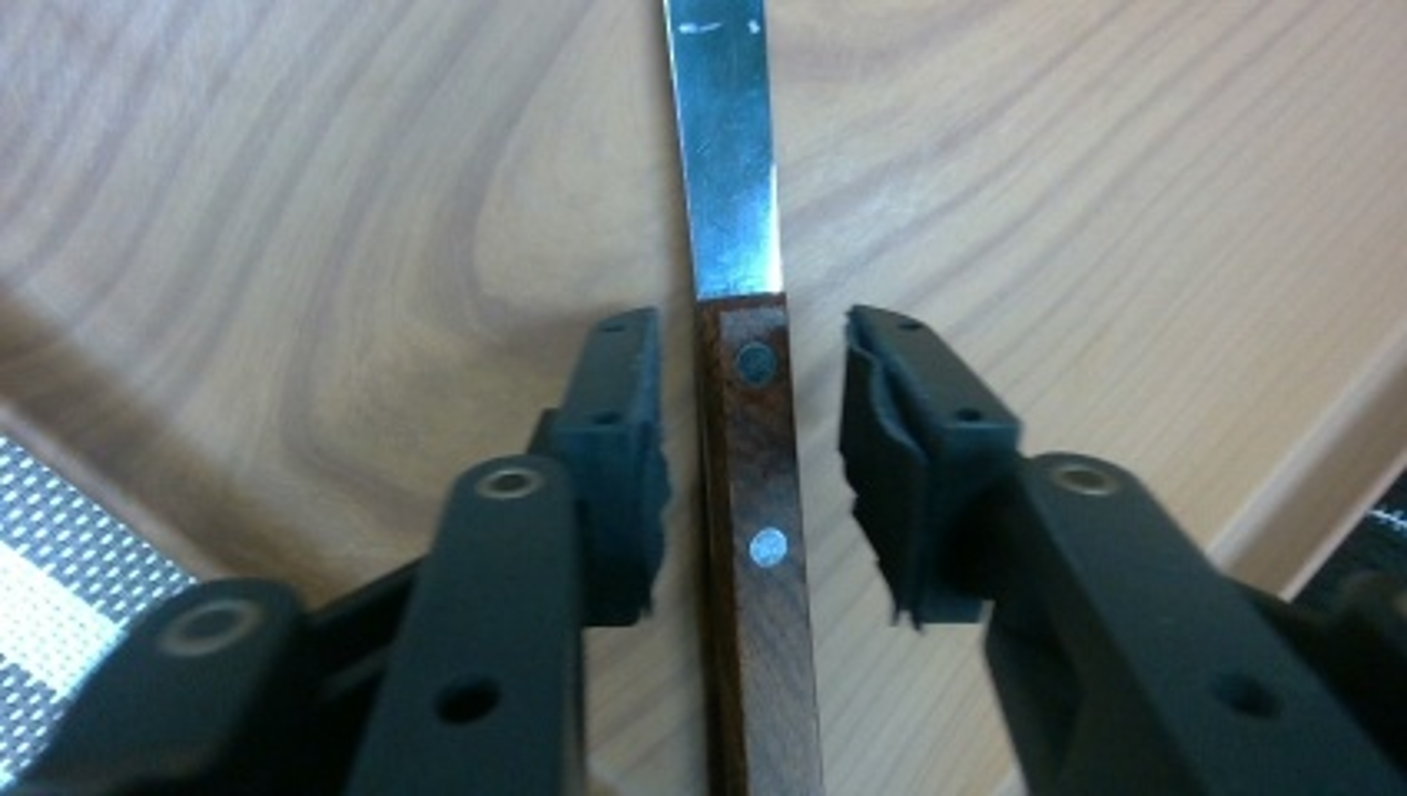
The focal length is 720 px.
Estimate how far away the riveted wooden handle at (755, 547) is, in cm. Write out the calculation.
Real size ≈ 1.2 cm
Endpoints: (710, 551), (800, 544)
Apparent size = √((800 - 710)² + (551 - 544)²) = 90 px
Depth = focal length × real size / apparent size = 720 × 1.2 / 90 = 9.6 cm
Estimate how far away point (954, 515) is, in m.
0.078
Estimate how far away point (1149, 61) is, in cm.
13.2
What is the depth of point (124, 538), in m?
0.095
